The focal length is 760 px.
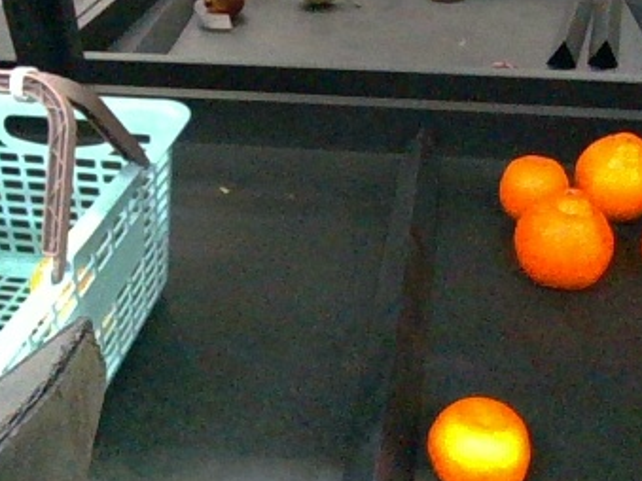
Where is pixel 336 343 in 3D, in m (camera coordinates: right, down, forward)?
(0.014, 0.093, 0.701)

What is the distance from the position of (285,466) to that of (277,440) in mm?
26

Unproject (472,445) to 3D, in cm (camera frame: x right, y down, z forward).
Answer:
(10.8, 14.5, 54.9)

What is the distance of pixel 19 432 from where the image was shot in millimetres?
80

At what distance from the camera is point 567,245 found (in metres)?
0.71

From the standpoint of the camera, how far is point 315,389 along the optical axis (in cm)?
65.9

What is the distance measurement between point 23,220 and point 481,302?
461mm

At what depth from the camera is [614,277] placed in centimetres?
75.5

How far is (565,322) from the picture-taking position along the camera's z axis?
707 millimetres

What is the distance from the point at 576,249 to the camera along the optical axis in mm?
709

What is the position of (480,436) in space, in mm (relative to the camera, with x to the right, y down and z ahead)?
(114, 139, 551)

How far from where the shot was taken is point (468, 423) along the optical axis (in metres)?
0.56

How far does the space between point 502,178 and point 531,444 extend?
13.12 inches

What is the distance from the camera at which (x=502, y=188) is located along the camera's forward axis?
2.739 feet

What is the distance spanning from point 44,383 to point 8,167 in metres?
0.70

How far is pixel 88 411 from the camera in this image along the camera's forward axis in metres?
0.10

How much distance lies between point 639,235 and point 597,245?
122 millimetres

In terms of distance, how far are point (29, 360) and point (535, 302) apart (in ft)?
2.26
